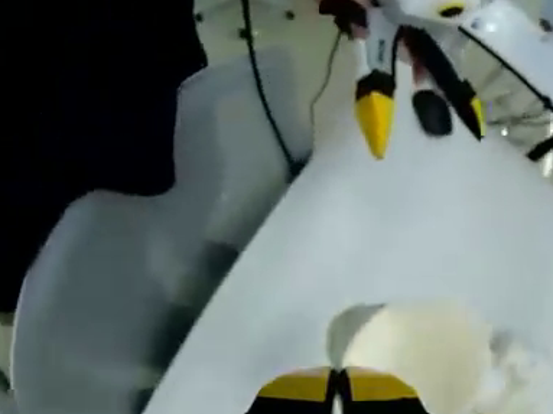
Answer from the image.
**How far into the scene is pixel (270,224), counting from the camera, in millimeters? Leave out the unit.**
364

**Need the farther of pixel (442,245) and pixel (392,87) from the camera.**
pixel (442,245)

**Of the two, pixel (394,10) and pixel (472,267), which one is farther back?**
pixel (472,267)

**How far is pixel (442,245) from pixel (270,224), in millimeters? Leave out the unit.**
233

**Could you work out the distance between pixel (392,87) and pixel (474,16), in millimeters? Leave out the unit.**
407

